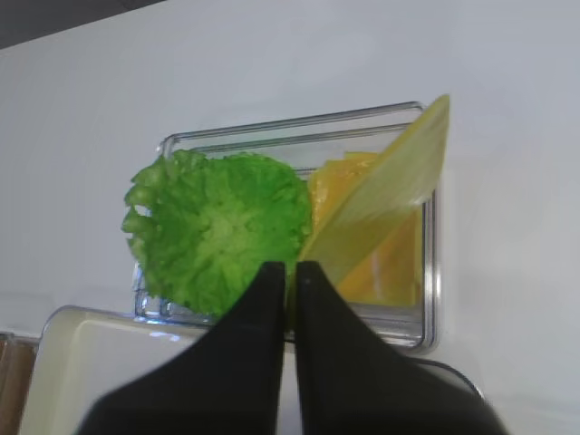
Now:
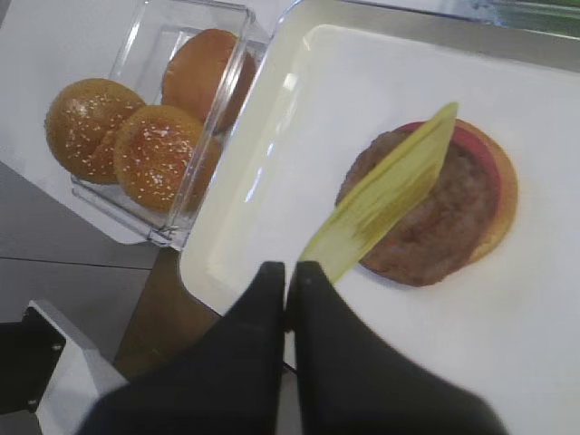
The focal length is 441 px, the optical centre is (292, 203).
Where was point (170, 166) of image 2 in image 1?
out of view
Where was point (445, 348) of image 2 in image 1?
out of view
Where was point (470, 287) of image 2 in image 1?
out of view
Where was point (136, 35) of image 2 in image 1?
out of view
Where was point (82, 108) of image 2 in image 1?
out of view
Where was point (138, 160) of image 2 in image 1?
out of view
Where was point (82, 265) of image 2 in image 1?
out of view
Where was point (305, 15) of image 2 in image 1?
[65, 321]
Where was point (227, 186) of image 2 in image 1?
out of view
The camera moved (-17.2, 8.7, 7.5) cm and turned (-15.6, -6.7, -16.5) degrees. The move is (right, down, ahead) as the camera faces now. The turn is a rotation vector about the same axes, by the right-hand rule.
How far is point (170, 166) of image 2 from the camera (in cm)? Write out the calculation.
In image 1: out of view, so can't triangulate
Depth: about 35.6 cm
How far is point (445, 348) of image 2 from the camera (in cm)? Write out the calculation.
In image 1: out of view, so can't triangulate
Depth: about 27.3 cm
